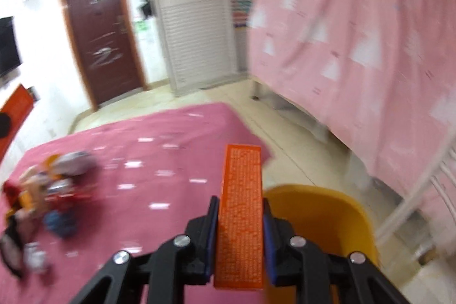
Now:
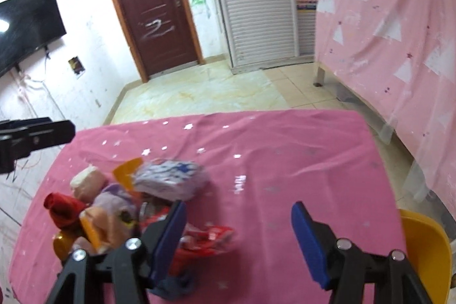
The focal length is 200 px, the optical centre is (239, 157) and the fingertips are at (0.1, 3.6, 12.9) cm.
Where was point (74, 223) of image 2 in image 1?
[17, 200]
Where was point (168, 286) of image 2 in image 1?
[55, 225]
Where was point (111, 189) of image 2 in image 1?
[38, 173]
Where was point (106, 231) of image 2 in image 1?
[32, 197]
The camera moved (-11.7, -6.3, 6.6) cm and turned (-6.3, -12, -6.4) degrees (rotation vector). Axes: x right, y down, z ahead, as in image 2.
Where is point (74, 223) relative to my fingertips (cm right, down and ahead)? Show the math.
In image 1: (17, 200)
Lens distortion: too large to triangulate
Estimated depth: about 15.3 cm
Right of the camera: about -17.9 cm
Down from the camera: about 7.2 cm
From the fingertips = (right, down, depth) - fingertips = (-17.9, 7.2, 15.3) - (0.1, 3.6, 12.9) = (-18.0, 3.6, 2.4) cm
Would closing now pinch that exact spot? no
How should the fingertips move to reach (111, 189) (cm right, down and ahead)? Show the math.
In image 1: (38, 173)
Lens distortion: too large to triangulate
Estimated depth: about 17.6 cm
Right of the camera: about -13.3 cm
Down from the camera: about 3.4 cm
From the fingertips = (right, down, depth) - fingertips = (-13.3, 3.4, 17.6) - (0.1, 3.6, 12.9) = (-13.4, -0.2, 4.7) cm
Would closing now pinch that exact spot? no
